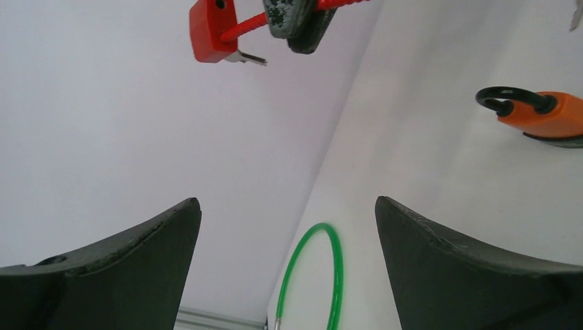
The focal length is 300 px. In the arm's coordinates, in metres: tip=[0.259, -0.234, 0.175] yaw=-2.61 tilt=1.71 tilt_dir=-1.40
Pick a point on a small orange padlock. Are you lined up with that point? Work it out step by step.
Small orange padlock: at (543, 113)
Spot straight below the gripper: (540, 281)
Offset right in the picture ≈ 0.084 m
Offset up in the picture ≈ 0.033 m
Picture right, in the arm's axes = (cos(yaw), sin(yaw)) = (cos(-2.61), sin(-2.61)) = (-0.862, -0.507)
Picture up, in the arm's axes = (-sin(yaw), cos(yaw)) = (0.507, -0.862)
Move = offset right * picture right + offset up * picture up = 0.084 * (-0.862, -0.507) + 0.033 * (0.507, -0.862) = (-0.056, -0.071) m
Target = tip + move = (0.259, -0.234) + (-0.056, -0.071) = (0.203, -0.305) m
Length of the move = sqrt((-0.056)^2 + (-0.071)^2) = 0.090 m
Lined up (within 0.02 m)? 0.090 >= 0.02, so no
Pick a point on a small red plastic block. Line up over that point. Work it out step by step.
Small red plastic block: at (213, 16)
Spot straight below the gripper: (540, 281)
Offset right in the picture ≈ 0.061 m, after correcting for the viewing angle (in raw pixels, the point is left of the landing spot)
Offset up in the picture ≈ 0.063 m
Picture right, in the arm's axes = (cos(yaw), sin(yaw)) = (cos(-2.61), sin(-2.61)) = (-0.862, -0.507)
Picture up, in the arm's axes = (-sin(yaw), cos(yaw)) = (0.507, -0.862)
Move = offset right * picture right + offset up * picture up = 0.061 * (-0.862, -0.507) + 0.063 * (0.507, -0.862) = (-0.021, -0.085) m
Target = tip + move = (0.259, -0.234) + (-0.021, -0.085) = (0.238, -0.319) m
Length of the move = sqrt((-0.021)^2 + (-0.085)^2) = 0.088 m
Lined up already (within 0.02 m)? 0.088 >= 0.02, so no
